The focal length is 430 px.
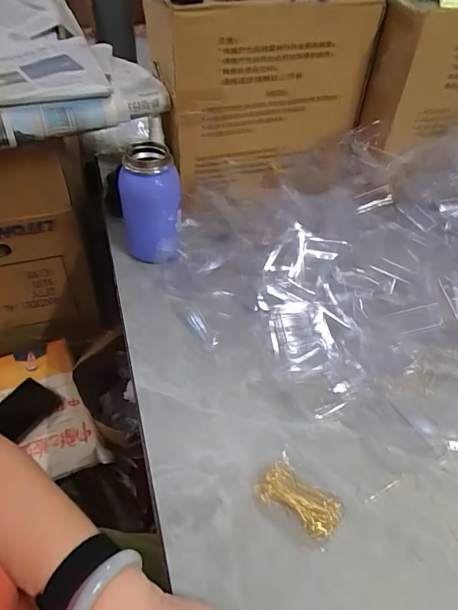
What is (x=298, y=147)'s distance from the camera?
0.65 metres

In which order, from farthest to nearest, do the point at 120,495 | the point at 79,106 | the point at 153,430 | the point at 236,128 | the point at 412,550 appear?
1. the point at 120,495
2. the point at 236,128
3. the point at 79,106
4. the point at 153,430
5. the point at 412,550

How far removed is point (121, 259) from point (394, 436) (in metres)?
0.40

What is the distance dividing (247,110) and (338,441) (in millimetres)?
438

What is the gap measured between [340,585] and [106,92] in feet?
1.86

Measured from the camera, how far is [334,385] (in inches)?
18.16

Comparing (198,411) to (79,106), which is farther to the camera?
(79,106)

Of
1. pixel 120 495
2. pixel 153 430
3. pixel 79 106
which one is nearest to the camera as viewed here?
pixel 153 430

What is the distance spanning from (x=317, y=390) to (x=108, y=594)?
26.1cm

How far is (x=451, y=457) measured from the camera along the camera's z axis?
0.42 m

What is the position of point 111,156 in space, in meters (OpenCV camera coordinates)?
(-0.211, -0.265, 0.776)

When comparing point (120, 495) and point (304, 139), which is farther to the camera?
point (120, 495)

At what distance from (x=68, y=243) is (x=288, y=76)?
0.43 m

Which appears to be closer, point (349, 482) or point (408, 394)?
point (349, 482)

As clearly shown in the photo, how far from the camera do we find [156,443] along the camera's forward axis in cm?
41.3

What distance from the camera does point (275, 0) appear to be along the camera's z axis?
1.663 feet

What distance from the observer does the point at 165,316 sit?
0.53m

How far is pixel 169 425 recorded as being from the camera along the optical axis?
42.8cm

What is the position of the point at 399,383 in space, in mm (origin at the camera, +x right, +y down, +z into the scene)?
(184, 84, 467)

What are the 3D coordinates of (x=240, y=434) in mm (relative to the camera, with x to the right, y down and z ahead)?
(12, 126, 424)

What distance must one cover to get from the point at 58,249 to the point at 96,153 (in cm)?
18.7

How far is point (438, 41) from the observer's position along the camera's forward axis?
539 millimetres

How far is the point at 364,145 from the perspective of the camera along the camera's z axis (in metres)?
0.62
